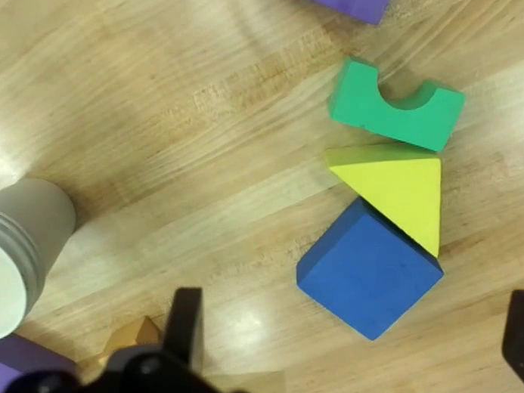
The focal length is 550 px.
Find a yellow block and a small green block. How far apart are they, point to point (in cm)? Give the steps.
Yellow block: pixel (404, 190), depth ≈ 36.4 cm
Small green block: pixel (393, 123), depth ≈ 34.7 cm
Gap across the image ≈ 4.2 cm
Depth gap = 36.4 - 34.7 = 1.7 cm
Distance = sqrt(gap across the image^2 + depth gap^2) = sqrt(4.2^2 + 1.7^2) = 4.5 cm
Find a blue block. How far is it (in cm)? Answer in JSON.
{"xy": [370, 273], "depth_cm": 39.3}
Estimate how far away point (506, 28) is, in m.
0.353
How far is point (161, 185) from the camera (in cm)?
41.4
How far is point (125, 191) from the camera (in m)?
0.418
